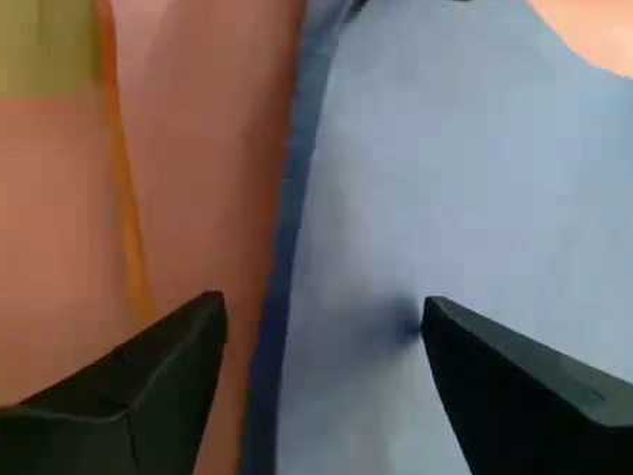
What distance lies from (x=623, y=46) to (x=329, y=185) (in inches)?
4.92

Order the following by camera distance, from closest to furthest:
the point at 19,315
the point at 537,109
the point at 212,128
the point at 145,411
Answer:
the point at 145,411 < the point at 19,315 < the point at 212,128 < the point at 537,109

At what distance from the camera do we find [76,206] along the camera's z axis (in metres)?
0.10

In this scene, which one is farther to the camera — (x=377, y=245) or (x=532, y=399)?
(x=377, y=245)

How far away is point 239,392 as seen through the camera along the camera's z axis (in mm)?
106

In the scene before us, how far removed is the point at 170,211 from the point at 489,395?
77 mm

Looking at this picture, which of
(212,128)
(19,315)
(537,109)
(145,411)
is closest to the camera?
(145,411)

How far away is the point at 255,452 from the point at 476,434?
0.05 metres

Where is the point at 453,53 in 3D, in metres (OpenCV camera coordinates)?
(0.040, -0.054, 0.140)

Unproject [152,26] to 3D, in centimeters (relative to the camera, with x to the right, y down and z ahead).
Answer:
(-4.2, -5.4, 11.6)

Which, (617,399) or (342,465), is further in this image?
(342,465)

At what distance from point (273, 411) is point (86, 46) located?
0.10 m

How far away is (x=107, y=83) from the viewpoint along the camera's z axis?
109 millimetres

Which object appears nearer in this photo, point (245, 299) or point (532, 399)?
point (532, 399)

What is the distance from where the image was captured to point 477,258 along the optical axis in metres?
0.13

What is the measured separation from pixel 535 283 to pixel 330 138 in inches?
2.86

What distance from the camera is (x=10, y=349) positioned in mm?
90

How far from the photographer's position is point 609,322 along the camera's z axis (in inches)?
5.70

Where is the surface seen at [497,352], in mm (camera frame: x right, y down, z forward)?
(29, 19, 78)

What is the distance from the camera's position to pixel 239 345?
10.8 centimetres

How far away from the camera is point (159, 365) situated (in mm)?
67

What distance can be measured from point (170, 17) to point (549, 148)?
0.12 meters

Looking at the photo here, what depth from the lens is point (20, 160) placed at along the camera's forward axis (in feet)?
0.32
